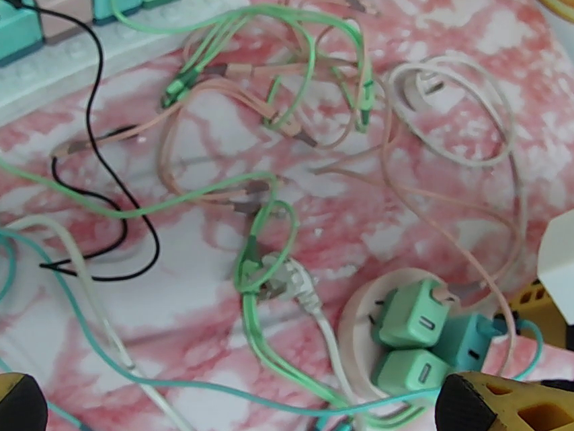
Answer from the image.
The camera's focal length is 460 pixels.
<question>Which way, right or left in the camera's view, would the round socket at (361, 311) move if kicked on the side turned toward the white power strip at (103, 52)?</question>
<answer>right</answer>
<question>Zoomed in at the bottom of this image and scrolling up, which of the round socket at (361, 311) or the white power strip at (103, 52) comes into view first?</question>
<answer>the round socket</answer>
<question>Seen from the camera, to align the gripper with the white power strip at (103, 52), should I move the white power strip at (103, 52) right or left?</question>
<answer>right</answer>
